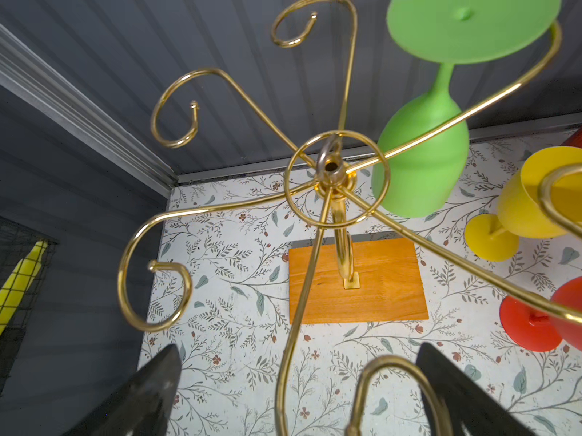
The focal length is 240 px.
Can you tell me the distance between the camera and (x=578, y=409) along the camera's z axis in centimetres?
29.8

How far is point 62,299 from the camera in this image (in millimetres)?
392

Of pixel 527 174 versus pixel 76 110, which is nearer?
pixel 527 174

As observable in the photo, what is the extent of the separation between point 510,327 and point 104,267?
67.3 centimetres

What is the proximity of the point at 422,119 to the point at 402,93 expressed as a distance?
0.280 meters

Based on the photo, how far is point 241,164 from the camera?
1.946ft

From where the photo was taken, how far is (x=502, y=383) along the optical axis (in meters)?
0.324

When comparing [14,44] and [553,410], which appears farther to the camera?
[14,44]

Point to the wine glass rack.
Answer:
(333,170)

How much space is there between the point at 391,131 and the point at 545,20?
0.332 ft

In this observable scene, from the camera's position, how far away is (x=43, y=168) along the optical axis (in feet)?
1.261

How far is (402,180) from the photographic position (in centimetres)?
21.5

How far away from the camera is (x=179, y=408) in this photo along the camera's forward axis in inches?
16.34

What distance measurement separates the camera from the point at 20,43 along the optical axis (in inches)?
13.40

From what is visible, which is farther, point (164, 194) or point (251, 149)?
point (164, 194)

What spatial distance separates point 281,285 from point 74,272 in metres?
0.342

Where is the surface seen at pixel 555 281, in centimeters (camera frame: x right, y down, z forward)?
(38.9, 8.7, 34.8)

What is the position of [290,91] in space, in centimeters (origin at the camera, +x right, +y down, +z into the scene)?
(-0.1, -19.8, 40.8)
